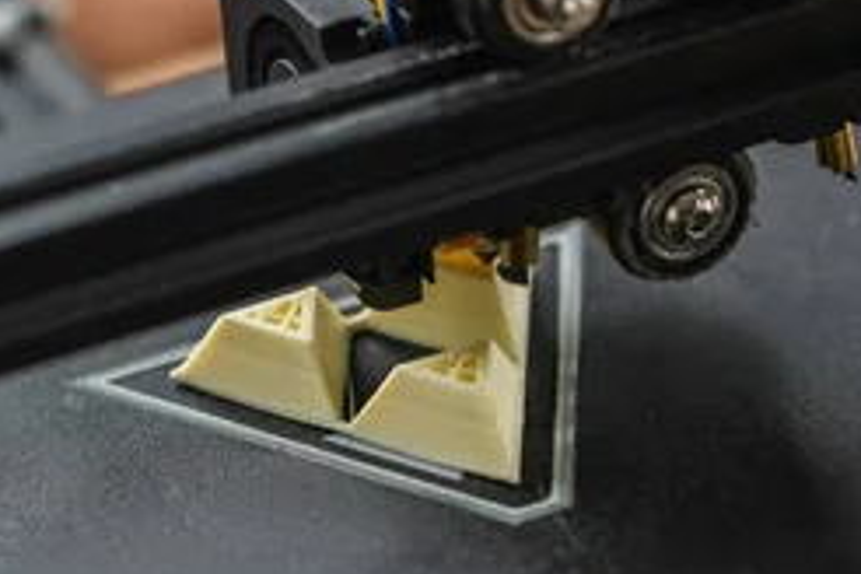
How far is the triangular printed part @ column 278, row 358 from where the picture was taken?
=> 36in.
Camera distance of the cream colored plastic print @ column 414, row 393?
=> 36in.
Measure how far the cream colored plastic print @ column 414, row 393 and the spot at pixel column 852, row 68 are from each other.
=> 4in.
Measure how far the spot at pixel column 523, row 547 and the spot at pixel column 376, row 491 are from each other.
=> 1in.
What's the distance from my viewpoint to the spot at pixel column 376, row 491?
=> 35in.
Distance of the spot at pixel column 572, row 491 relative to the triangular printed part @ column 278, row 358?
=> 2in.
